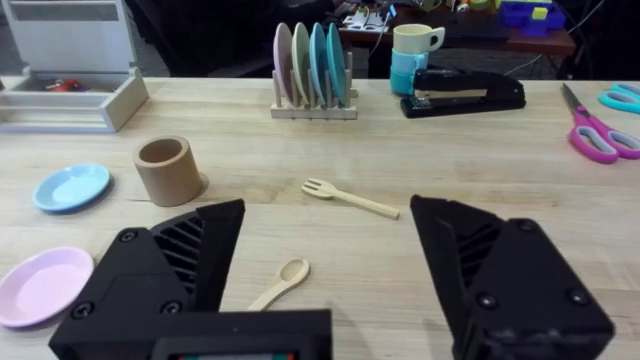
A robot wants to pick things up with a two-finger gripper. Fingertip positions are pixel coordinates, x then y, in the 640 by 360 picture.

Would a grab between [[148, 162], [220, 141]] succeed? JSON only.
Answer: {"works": false, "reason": "slips"}

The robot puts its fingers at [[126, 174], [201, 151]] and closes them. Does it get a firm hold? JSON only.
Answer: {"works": true}

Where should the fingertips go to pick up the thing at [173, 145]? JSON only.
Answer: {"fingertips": [[131, 184], [204, 160]]}

